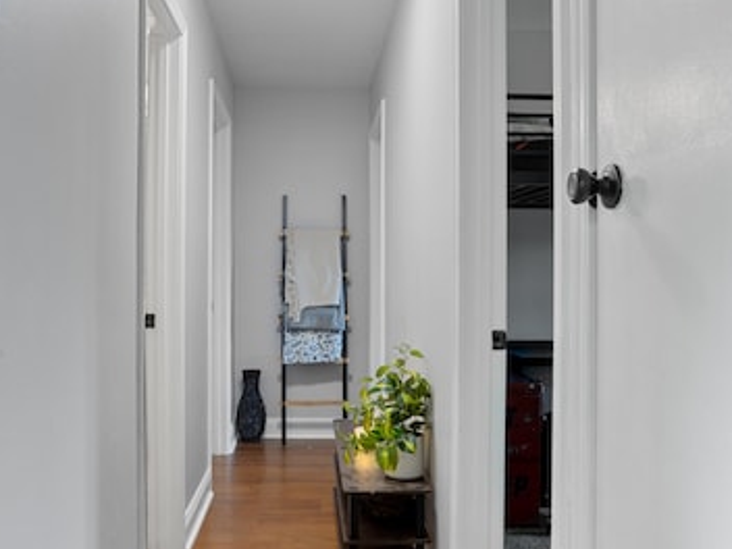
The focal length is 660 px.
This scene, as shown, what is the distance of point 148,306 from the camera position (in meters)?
2.58

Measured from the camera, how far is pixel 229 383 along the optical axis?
4.39m

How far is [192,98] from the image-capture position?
2919 millimetres

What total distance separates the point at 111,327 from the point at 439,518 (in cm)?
125

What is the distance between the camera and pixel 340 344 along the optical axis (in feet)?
15.0

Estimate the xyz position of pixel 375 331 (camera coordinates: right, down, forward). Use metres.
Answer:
(0.05, 0.36, 4.11)

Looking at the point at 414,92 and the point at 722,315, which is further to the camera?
the point at 414,92

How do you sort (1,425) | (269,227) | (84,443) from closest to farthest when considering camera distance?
(1,425)
(84,443)
(269,227)

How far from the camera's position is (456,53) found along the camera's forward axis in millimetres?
1976

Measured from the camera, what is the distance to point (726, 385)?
0.72 meters

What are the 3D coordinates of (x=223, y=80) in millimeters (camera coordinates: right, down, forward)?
(-877, -1182, 4021)

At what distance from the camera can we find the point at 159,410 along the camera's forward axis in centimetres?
257

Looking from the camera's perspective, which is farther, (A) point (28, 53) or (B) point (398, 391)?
(B) point (398, 391)

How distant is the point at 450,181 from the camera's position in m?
2.07

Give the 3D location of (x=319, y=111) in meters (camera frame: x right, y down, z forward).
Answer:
(-0.35, -1.17, 4.78)

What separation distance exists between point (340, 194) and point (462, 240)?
292 centimetres

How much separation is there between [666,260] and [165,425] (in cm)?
218

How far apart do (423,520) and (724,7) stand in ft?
6.39

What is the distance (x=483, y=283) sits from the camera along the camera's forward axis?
1916 mm

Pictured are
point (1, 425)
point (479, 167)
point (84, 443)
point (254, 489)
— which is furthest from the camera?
point (254, 489)

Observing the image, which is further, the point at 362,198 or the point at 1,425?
the point at 362,198

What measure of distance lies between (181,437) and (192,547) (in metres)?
0.48

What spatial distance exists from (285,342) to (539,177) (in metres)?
2.23
